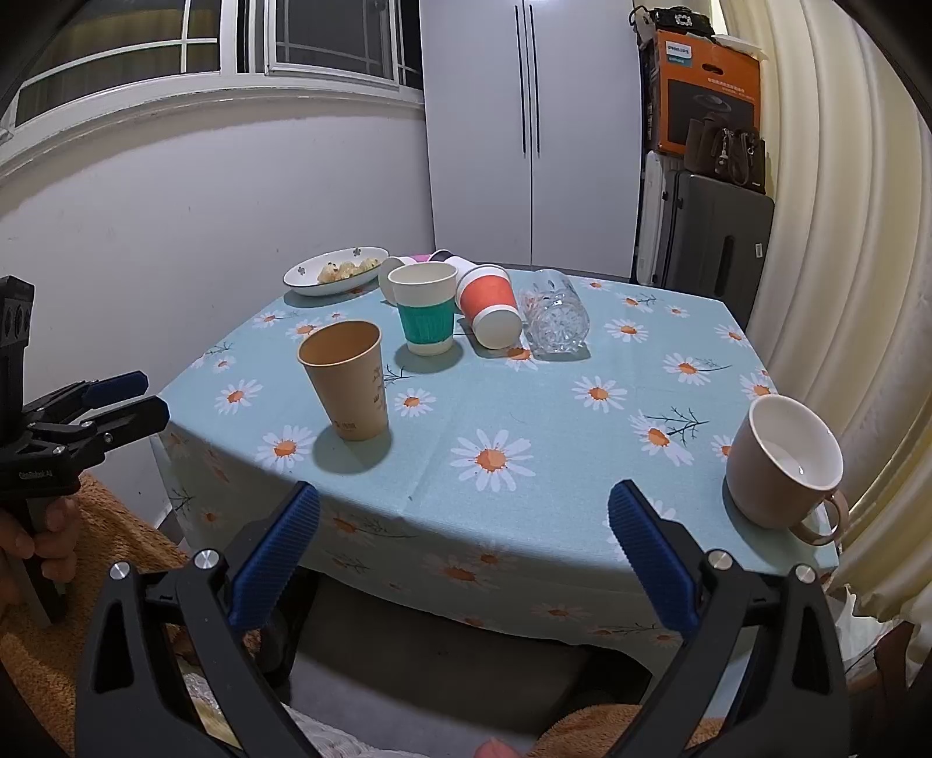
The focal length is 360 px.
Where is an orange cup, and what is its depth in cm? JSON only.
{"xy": [488, 308], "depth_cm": 38.2}
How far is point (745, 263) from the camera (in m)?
0.886
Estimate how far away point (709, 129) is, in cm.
70.8
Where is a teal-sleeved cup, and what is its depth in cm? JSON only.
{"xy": [423, 315], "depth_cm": 37.3}
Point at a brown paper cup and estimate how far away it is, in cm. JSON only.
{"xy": [348, 388], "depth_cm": 26.5}
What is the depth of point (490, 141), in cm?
137.3
